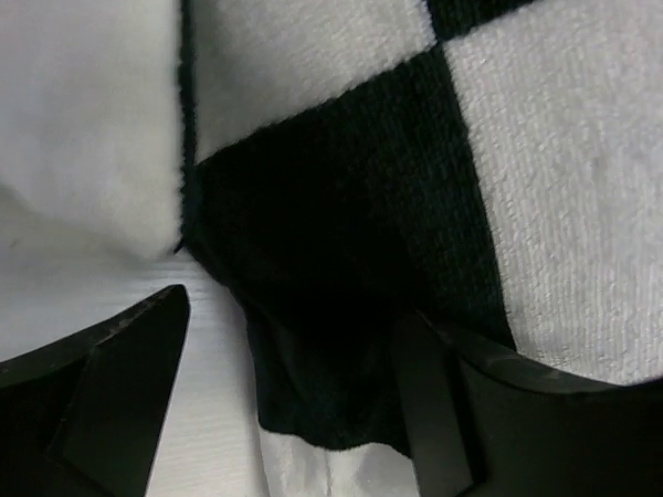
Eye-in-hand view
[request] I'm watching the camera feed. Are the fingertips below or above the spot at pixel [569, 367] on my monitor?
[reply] above
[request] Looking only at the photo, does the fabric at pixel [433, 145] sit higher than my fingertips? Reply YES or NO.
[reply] YES
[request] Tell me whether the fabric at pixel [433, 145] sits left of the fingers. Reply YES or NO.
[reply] NO
